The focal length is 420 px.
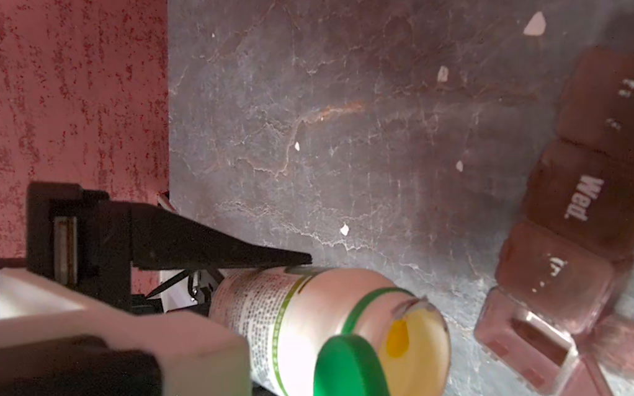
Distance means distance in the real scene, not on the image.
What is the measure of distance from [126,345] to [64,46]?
60.8 cm

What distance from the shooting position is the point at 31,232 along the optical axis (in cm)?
13.4

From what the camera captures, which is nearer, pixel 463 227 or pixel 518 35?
pixel 518 35

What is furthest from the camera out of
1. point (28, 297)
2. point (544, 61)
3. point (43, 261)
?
point (544, 61)

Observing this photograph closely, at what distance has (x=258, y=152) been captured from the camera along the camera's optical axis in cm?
38.7

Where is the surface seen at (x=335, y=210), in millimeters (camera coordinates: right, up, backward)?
(14, -9, -294)

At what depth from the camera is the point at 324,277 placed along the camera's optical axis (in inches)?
5.49

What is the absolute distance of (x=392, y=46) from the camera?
23.9 centimetres

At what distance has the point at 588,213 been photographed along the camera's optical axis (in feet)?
0.436

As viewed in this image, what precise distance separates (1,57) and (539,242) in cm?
62.7

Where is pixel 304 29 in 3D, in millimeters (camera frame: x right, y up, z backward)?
(-7, 111, -313)

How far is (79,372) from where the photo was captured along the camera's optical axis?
0.066m

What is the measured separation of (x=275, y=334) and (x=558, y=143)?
11.6 cm

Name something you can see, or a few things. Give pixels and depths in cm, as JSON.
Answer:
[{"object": "containers", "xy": [597, 204], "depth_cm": 13.1}]

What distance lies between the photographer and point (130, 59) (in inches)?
24.46

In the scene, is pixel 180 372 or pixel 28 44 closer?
pixel 180 372

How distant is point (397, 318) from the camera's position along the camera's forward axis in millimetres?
118

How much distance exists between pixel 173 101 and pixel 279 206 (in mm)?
291
